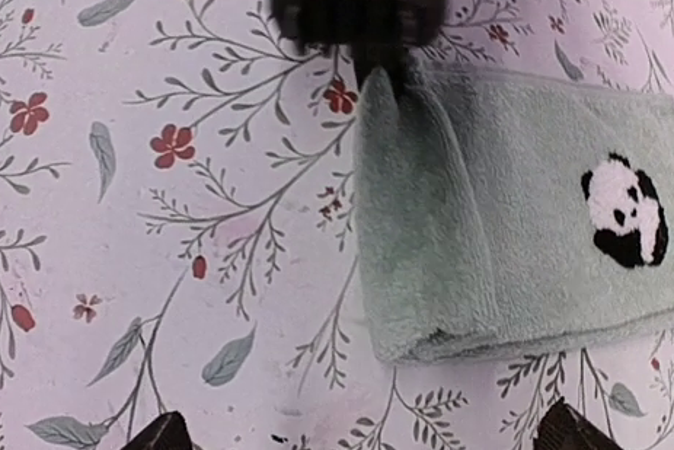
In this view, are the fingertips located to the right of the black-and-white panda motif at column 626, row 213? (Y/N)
N
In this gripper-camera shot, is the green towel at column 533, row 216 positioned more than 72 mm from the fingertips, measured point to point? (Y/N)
Y
